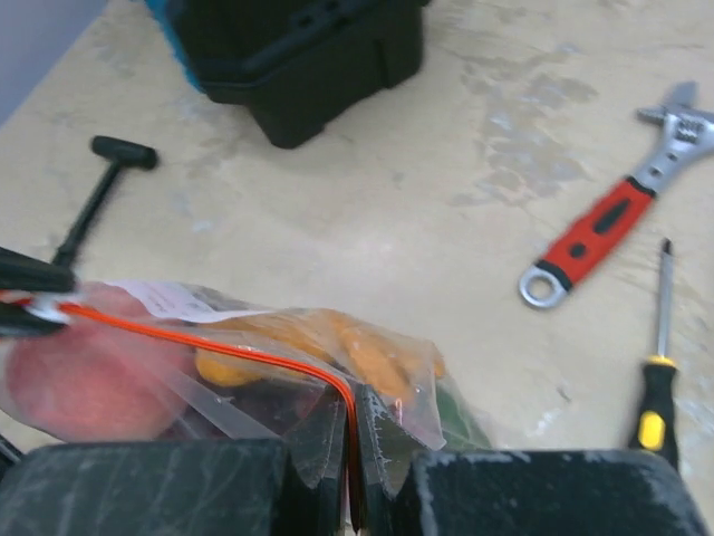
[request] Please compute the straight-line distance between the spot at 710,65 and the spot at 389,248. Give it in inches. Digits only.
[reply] 13.0
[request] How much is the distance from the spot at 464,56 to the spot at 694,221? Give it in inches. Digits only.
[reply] 10.2
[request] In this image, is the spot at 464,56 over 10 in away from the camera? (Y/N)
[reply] Y.
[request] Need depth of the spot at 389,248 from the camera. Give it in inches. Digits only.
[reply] 16.5
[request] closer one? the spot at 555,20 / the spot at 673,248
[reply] spot at 673,248
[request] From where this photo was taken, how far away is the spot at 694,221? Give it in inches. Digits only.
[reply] 14.8
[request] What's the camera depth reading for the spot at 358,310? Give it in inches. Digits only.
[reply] 15.9
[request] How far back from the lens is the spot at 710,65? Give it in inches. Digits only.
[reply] 16.8
